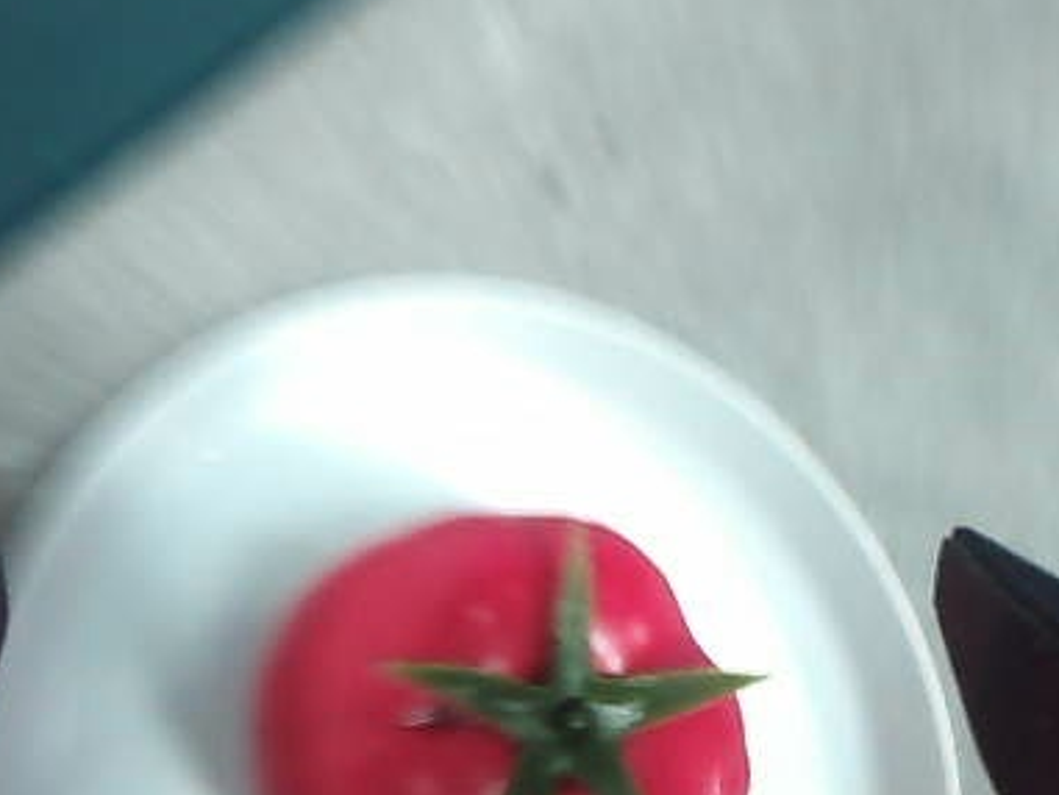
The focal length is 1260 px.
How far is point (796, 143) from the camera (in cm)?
36.0
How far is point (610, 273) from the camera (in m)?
0.323
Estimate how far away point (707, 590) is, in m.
0.280
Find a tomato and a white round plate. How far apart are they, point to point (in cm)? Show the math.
Tomato: at (501, 738), depth: about 19.2 cm
White round plate: at (365, 407), depth: about 28.4 cm
Difference across the image: about 4.9 cm
Depth difference = 28.4 - 19.2 = 9.2 cm
Straight-line distance = sqrt(difference across the image^2 + depth difference^2) = sqrt(4.9^2 + 9.2^2) = 10.4 cm
